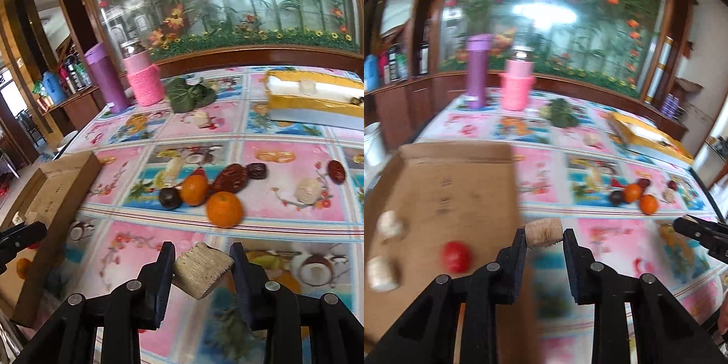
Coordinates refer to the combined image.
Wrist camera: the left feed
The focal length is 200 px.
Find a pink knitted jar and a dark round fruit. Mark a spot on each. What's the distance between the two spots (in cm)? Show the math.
Pink knitted jar: pixel (143, 80), depth ≈ 41.9 cm
Dark round fruit: pixel (170, 197), depth ≈ 22.0 cm
Offset in the image plane ≈ 30.5 cm
Depth offset = 41.9 − 22.0 = 19.9 cm
Total distance = √(offset in the image plane² + depth offset²) = √(30.5² + 19.9²) = 36.4 cm
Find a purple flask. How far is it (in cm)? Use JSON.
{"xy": [104, 77], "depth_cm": 43.1}
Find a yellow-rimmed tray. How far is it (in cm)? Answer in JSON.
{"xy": [333, 114], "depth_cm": 24.4}
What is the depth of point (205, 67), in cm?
110.7
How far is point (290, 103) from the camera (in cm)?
25.9
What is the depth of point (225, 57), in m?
1.02
